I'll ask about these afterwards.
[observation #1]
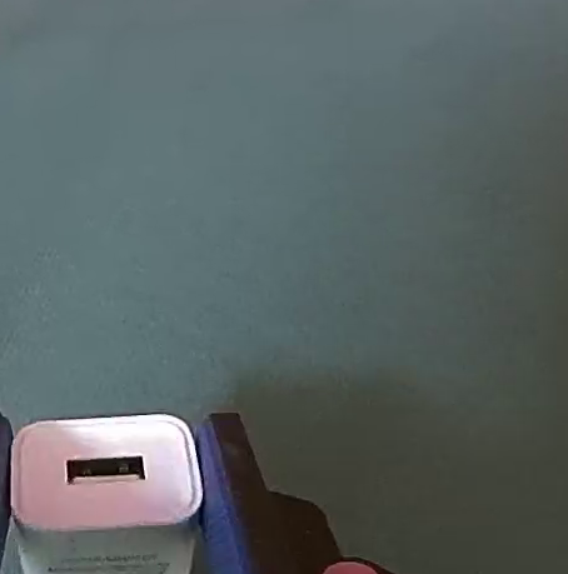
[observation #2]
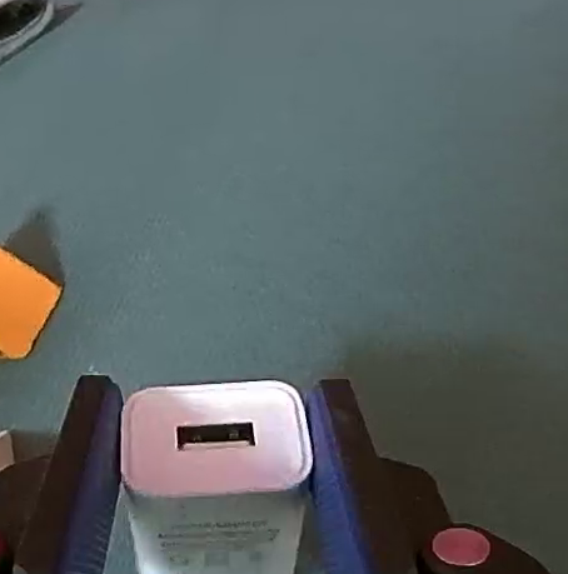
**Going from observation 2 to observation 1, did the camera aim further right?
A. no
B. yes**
B

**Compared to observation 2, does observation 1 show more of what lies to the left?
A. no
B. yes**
A

